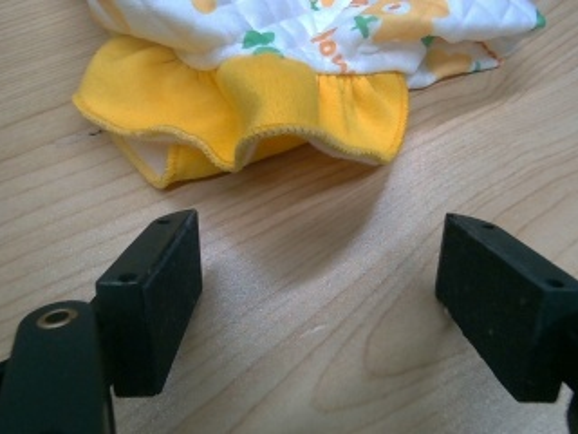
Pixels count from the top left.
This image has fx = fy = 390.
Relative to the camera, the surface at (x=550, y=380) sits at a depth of 67 mm.
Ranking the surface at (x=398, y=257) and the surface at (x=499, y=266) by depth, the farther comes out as the surface at (x=398, y=257).
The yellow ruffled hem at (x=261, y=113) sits 87 mm from the camera.
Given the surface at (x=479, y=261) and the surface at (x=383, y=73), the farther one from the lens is the surface at (x=383, y=73).
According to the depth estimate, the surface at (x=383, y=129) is 122 mm from the camera.
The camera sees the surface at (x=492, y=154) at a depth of 132 mm.
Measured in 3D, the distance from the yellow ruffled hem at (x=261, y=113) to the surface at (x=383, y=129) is 50 mm.
